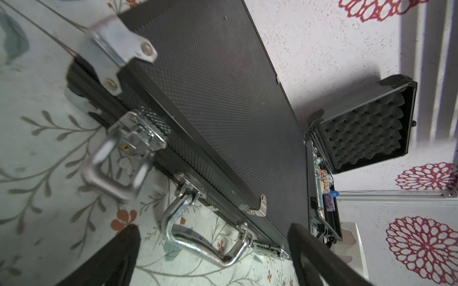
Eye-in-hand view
Please report the left/right offset of the handle at pixel (108, 144) from the gripper. Should be 5.3cm to the left.
Vertical offset of the handle at pixel (108, 144) w.r.t. gripper axis, tool frame. Shift 5.2cm up to line up.
how far away is the handle at pixel (108, 144) from the camera in this shot Roughly 7.7cm from the viewpoint.
